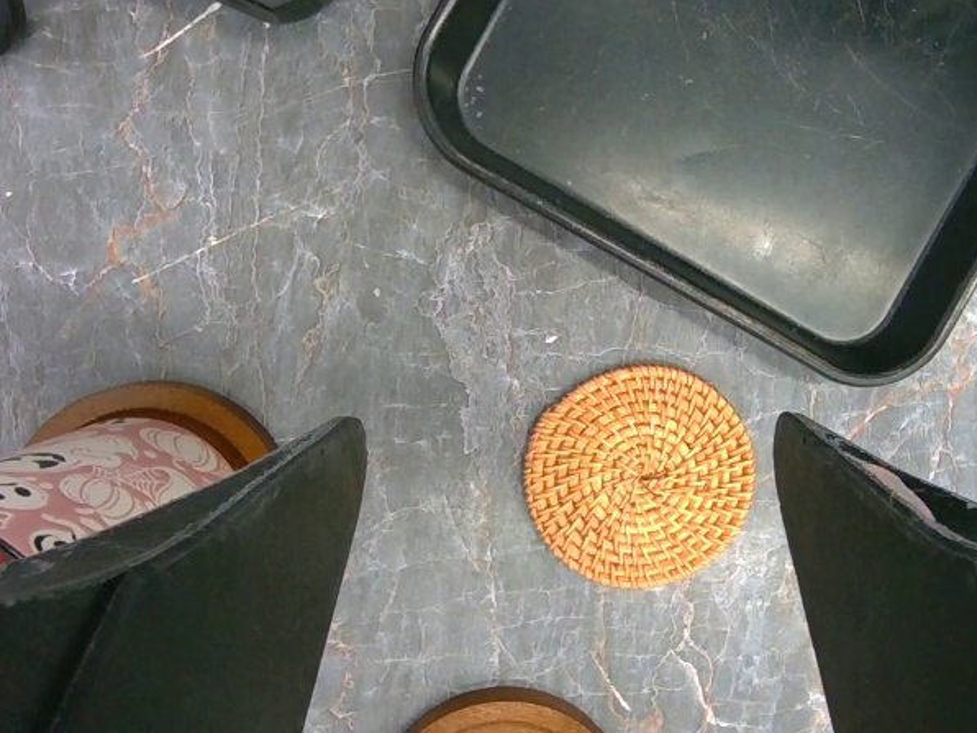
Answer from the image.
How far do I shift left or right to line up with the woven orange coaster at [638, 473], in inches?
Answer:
It's 1.2 inches right.
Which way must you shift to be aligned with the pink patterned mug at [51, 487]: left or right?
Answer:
Left!
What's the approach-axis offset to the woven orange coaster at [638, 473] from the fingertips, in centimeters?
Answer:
6.8 centimeters in the pointing direction.
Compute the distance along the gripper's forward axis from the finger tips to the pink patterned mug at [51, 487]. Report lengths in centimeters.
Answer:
1.4 centimeters forward.
